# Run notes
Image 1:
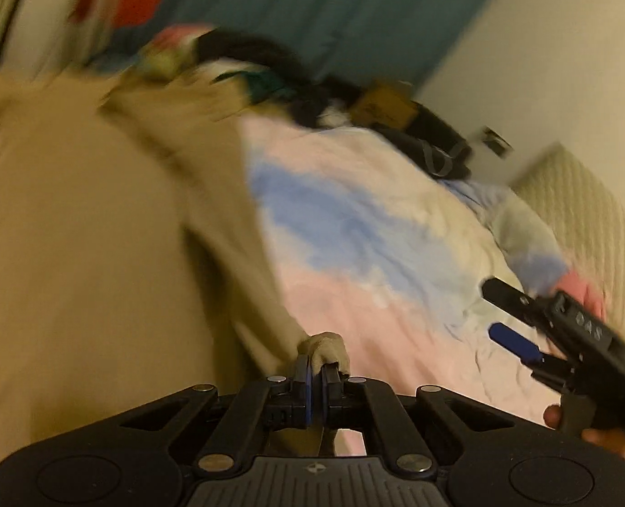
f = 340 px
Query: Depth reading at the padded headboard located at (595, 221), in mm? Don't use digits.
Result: nine hundred ninety-one millimetres
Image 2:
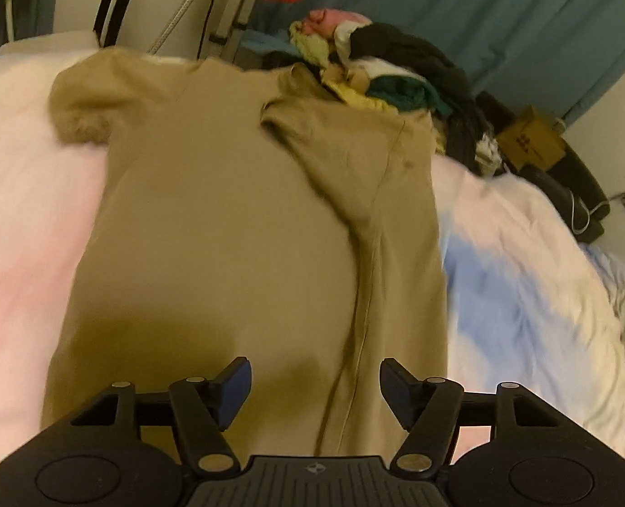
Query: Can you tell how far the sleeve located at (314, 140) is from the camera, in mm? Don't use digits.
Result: three hundred seventy-one millimetres
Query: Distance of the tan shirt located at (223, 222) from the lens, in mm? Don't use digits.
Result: two hundred sixty millimetres
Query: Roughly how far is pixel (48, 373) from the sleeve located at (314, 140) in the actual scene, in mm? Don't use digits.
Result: three hundred forty millimetres
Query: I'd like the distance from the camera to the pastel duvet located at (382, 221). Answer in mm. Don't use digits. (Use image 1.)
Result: five hundred eighty-two millimetres
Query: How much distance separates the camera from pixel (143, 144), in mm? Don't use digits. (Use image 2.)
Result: two hundred fifty-five millimetres
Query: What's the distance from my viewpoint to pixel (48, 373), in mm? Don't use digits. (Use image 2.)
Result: one hundred fifty-five millimetres
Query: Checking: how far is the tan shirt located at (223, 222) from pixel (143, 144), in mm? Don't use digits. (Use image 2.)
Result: one hundred four millimetres
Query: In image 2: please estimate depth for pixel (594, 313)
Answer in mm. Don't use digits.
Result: five hundred seven millimetres
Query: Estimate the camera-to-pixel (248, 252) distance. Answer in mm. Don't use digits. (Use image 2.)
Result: two hundred fifty-seven millimetres
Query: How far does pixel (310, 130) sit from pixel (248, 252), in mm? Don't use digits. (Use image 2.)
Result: one hundred ninety-two millimetres
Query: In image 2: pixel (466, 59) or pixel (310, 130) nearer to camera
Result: pixel (310, 130)
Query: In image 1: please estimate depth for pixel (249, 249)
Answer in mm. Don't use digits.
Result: three hundred thirty-three millimetres
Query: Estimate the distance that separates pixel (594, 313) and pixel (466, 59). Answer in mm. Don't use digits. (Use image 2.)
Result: one thousand two hundred thirty millimetres
